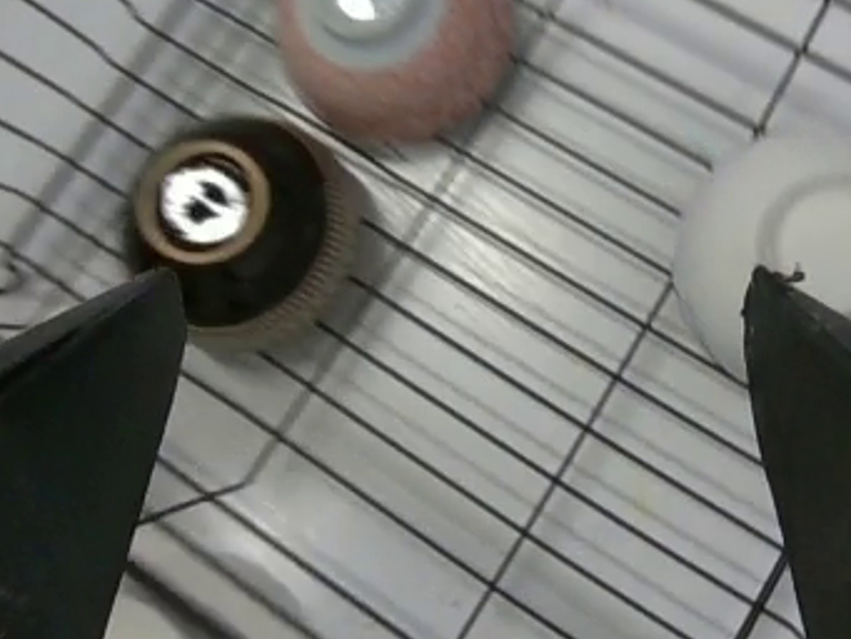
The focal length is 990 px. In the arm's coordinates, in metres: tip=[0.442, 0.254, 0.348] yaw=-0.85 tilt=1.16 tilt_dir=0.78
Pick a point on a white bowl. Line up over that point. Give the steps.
White bowl: at (837, 213)
Spot straight below the gripper: (580, 406)
Offset right in the picture: about 0.104 m
Offset up in the picture: about 0.067 m
Picture right, in the arm's axes = (cos(yaw), sin(yaw)) = (cos(-0.85), sin(-0.85)) = (0.660, -0.751)
Picture up, in the arm's axes = (-sin(yaw), cos(yaw)) = (0.751, 0.660)
Move = offset right * picture right + offset up * picture up = 0.104 * (0.660, -0.751) + 0.067 * (0.751, 0.660) = (0.119, -0.034) m
New position = tip + move = (0.442, 0.254) + (0.119, -0.034) = (0.561, 0.220) m
Length of the move = sqrt(0.119^2 + (-0.034)^2) = 0.124 m
Lined up to begin with (within 0.02 m)? 0.124 >= 0.02, so no
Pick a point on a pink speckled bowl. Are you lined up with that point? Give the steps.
Pink speckled bowl: at (393, 1)
Spot straight below the gripper: (580, 406)
Offset right in the picture: about -0.073 m
Offset up in the picture: about 0.169 m
Picture right, in the arm's axes = (cos(yaw), sin(yaw)) = (cos(-0.85), sin(-0.85)) = (0.660, -0.751)
Picture up, in the arm's axes = (-sin(yaw), cos(yaw)) = (0.751, 0.660)
Move = offset right * picture right + offset up * picture up = -0.073 * (0.660, -0.751) + 0.169 * (0.751, 0.660) = (0.079, 0.166) m
New position = tip + move = (0.442, 0.254) + (0.079, 0.166) = (0.521, 0.420) m
Length of the move = sqrt(0.079^2 + 0.166^2) = 0.184 m
Lined up (within 0.02 m)? 0.184 >= 0.02, so no
